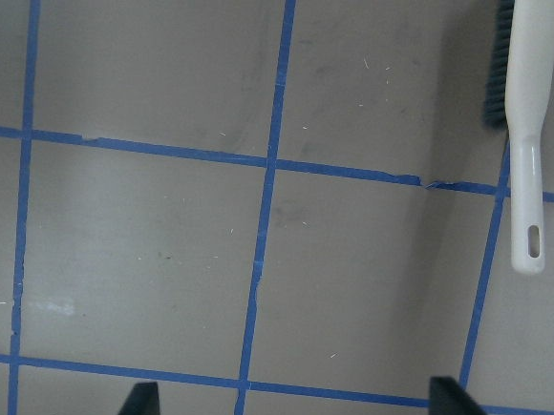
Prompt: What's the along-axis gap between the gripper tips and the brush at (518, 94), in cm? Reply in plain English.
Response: Looking down the gripper's axis, the fingertips are behind the brush at (518, 94) by 24.3 cm.

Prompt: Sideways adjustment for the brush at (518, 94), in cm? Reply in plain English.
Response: In the left-right direction, the brush at (518, 94) is displaced from the claw by 21.2 cm to the right.

